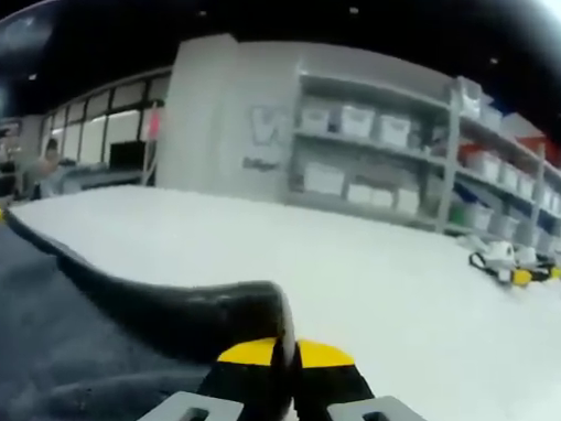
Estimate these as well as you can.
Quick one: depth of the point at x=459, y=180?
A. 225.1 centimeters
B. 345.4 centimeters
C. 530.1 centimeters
A. 225.1 centimeters
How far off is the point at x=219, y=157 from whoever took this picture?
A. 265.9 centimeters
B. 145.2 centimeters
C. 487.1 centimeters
A. 265.9 centimeters
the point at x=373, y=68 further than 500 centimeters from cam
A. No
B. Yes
A. No
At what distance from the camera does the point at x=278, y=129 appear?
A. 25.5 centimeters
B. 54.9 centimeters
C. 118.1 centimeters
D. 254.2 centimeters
D. 254.2 centimeters
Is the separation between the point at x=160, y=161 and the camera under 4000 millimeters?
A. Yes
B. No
A. Yes
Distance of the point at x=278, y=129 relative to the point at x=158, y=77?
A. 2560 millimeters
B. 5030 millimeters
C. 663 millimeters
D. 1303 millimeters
A. 2560 millimeters
